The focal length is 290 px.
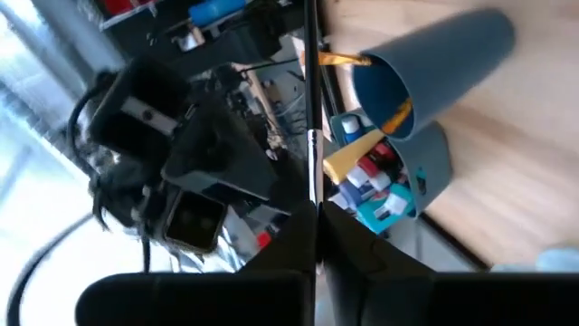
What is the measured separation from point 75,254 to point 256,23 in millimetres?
3493

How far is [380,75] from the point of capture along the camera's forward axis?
277 mm

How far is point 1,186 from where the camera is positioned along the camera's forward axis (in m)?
3.12

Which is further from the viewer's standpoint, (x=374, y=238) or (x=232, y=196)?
(x=232, y=196)

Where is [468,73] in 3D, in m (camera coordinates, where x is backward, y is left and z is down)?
(-0.241, -0.146, -0.076)

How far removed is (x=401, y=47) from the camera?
0.22 metres

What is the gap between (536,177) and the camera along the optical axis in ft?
0.99

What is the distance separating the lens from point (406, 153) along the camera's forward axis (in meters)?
0.37

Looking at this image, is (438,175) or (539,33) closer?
(539,33)

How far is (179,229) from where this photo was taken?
223 millimetres

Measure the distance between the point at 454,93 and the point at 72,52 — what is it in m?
5.00

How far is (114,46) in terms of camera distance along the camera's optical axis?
3.93 m

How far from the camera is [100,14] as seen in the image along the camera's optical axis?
3.71 metres

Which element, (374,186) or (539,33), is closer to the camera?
(539,33)

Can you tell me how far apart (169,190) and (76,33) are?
4.82 metres

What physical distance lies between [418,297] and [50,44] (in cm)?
505.7

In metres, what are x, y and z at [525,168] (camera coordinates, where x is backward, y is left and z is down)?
(-0.308, -0.248, 0.003)

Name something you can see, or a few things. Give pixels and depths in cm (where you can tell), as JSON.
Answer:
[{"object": "shaft", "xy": [313, 196]}, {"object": "brush", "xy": [311, 81]}, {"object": "teal tub", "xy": [430, 172], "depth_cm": 39.5}]
